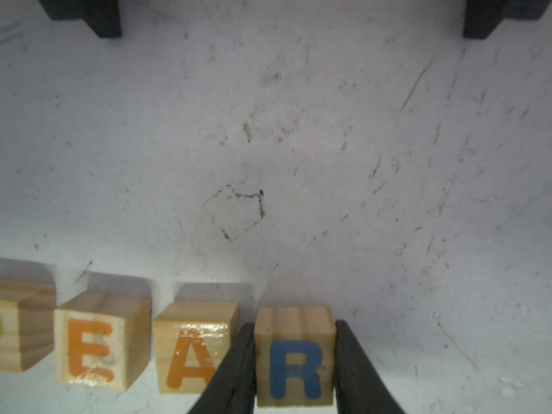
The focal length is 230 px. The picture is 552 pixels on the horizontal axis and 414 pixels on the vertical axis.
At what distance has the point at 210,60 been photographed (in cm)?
9.2

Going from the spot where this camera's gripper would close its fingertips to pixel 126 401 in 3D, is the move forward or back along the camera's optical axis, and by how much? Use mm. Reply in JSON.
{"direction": "forward", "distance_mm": 21}

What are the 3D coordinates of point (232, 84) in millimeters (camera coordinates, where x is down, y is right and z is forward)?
(-45, -17, 92)

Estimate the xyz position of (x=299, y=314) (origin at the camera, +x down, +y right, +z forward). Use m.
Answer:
(0.040, 0.010, 0.094)

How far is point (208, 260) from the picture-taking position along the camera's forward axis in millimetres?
103

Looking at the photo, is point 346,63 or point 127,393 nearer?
point 346,63

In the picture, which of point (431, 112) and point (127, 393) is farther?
point (127, 393)

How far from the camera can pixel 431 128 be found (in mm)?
86

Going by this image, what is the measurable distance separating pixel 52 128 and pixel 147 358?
100 millimetres

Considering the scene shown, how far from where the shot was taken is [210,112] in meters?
0.095

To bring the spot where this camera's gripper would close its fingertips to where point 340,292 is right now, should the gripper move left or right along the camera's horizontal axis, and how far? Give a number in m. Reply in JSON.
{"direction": "right", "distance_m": 0.021}

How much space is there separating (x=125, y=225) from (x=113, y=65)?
0.198ft

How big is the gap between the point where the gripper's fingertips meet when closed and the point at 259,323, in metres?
0.017

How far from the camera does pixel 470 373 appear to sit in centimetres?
9.8

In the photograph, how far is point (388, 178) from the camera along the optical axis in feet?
0.298

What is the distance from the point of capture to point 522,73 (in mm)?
80

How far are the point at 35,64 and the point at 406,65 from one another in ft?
0.484

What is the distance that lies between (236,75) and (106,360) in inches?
4.58

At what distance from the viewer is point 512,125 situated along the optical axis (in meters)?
0.083

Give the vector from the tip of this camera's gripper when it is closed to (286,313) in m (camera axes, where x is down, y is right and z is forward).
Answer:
(-0.008, -0.003, 0.000)

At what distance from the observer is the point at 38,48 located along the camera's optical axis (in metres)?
0.099

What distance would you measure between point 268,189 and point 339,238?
36 millimetres

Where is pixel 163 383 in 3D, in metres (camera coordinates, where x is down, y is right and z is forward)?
(0.065, -0.044, 0.097)

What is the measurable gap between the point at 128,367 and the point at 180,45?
0.399 ft
